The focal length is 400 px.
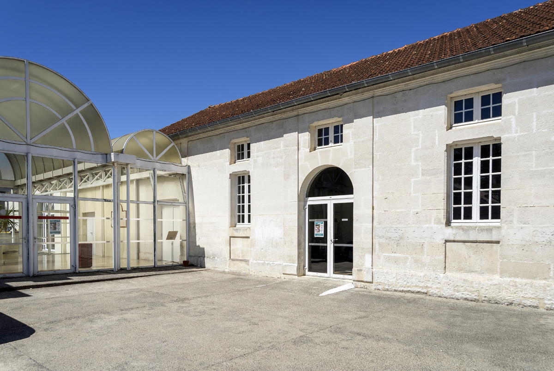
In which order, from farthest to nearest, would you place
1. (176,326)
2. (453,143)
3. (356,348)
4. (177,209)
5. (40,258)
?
1. (177,209)
2. (40,258)
3. (453,143)
4. (176,326)
5. (356,348)

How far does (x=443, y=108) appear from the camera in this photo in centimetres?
820

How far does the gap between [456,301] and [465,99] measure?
3978mm

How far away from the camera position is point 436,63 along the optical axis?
8.00 meters

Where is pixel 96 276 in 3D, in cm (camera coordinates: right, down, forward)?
(-491, 246, 1096)

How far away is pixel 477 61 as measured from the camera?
7.70 meters

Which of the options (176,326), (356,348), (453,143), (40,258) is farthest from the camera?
(40,258)

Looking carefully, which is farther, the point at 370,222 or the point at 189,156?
the point at 189,156

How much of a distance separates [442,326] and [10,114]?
36.4 ft

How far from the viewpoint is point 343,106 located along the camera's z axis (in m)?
9.89

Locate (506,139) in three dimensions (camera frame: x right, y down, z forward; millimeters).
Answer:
(4204, -838, 7398)

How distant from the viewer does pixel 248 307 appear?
23.9ft

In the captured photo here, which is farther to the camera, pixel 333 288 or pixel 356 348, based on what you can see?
pixel 333 288

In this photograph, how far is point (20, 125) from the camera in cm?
1060

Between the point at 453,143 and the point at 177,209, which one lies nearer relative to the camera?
the point at 453,143

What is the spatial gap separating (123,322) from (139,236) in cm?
709

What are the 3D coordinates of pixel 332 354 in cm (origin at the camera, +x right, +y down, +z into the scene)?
(64, 194, 465)

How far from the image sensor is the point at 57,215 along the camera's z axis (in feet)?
36.5

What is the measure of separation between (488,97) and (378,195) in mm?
2937

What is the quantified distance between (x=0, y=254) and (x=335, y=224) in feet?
27.7

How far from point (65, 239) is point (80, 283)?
1780 mm

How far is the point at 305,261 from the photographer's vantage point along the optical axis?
10883 mm

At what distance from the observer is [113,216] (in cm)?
1217
